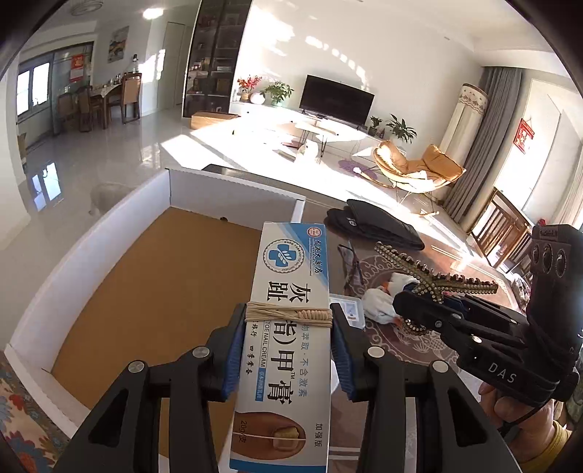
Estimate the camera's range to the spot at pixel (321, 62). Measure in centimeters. Roughly 214 centimeters.
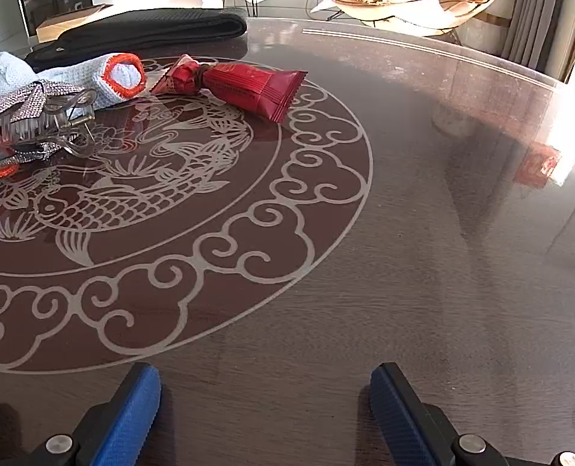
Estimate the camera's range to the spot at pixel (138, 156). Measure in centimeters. Roughly 22 centimeters.
